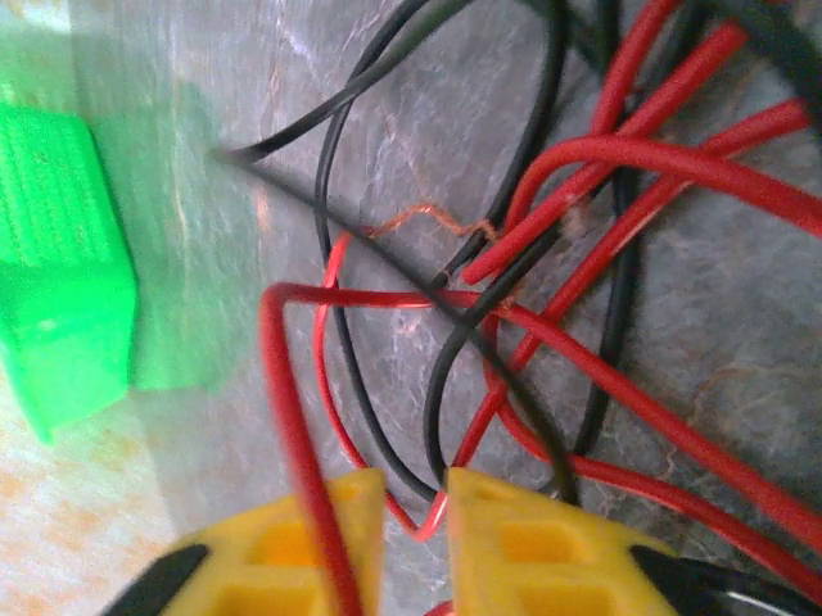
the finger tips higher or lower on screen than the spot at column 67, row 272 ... lower
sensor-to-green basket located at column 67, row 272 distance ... 373 millimeters
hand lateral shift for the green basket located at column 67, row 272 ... left 262 millimeters
